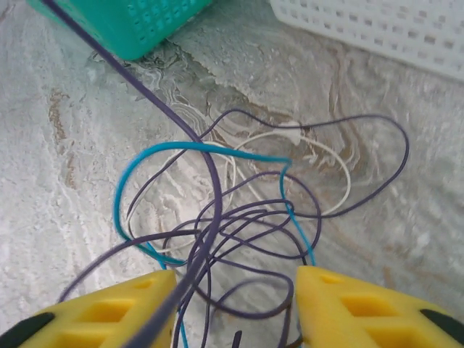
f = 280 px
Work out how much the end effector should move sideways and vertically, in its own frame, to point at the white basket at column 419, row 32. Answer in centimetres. You'd move 11.9 centimetres to the right and 7.7 centimetres up.
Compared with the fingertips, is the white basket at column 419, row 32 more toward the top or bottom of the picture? The white basket at column 419, row 32 is closer to the top edge than the fingertips.
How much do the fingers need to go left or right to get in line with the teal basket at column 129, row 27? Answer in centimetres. Something like 8.4 centimetres to the left.
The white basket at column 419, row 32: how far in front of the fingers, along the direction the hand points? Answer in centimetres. It's 13.1 centimetres.
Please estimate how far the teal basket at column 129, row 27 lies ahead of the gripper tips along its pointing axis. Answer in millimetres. The teal basket at column 129, row 27 is 187 millimetres ahead.
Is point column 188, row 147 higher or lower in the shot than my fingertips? In the shot, point column 188, row 147 appears higher than the fingertips.
